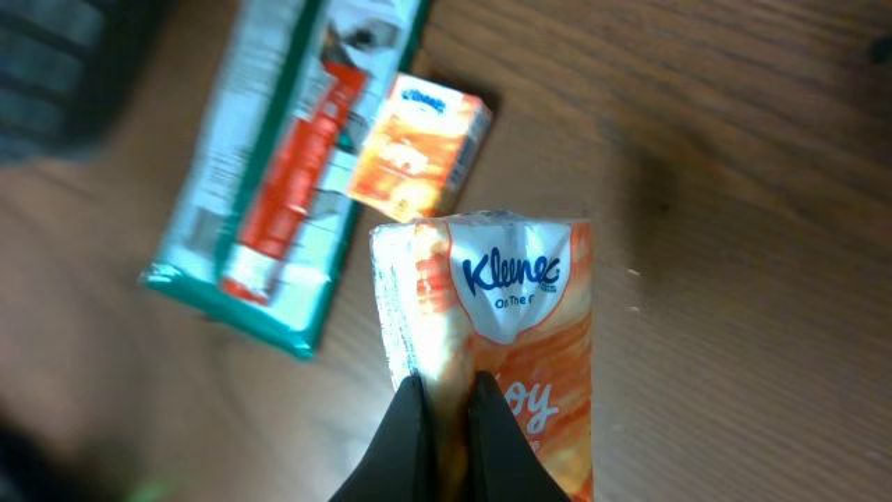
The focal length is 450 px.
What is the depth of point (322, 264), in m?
0.27
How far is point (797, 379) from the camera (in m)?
0.20
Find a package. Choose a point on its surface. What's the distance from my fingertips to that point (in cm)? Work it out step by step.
Where the fingertips would meet: pixel (441, 415), depth ≈ 9.5 cm
Package: pixel (432, 124), depth ≈ 23.2 cm
Ahead = object depth - fingertip depth = 23.2 - 9.5 = 13.7 cm
Right of the fingertips ≈ -0.5 cm
Down from the fingertips ≈ -9.9 cm
Straight-line distance = √(ahead² + right² + down²) = √(13.7² + (-0.5)² + (-9.9)²) = 16.9 cm
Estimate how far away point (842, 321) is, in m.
0.19
